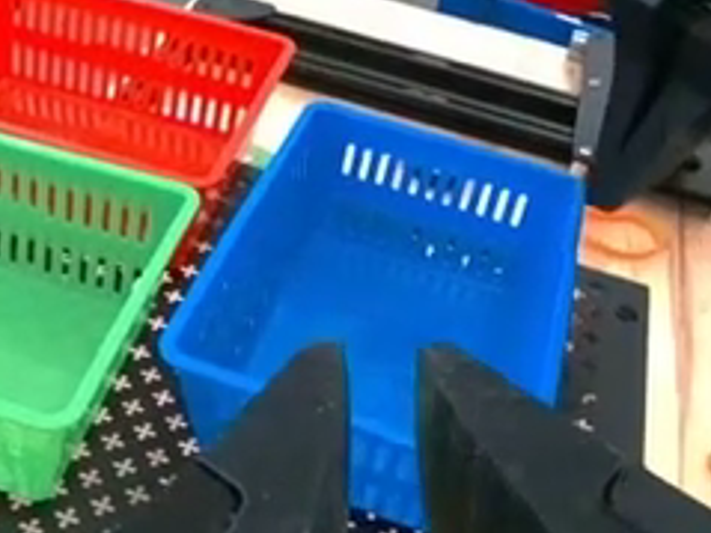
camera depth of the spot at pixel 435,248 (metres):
0.406
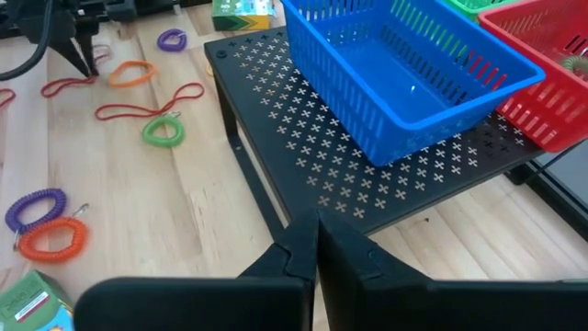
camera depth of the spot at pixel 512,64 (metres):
0.188
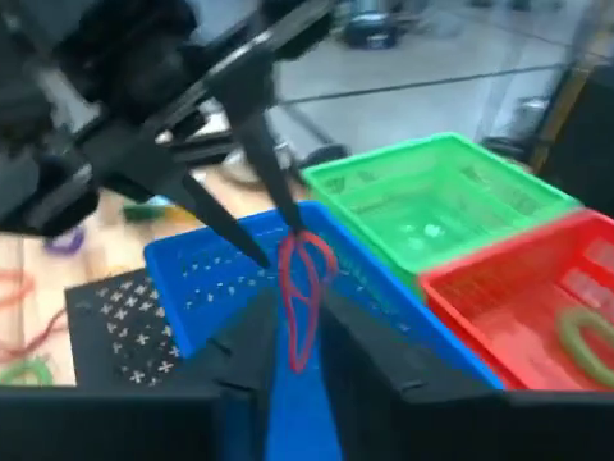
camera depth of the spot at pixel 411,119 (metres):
3.031
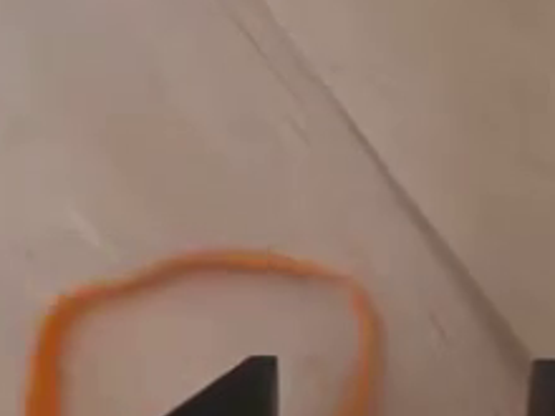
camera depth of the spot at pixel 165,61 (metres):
0.155
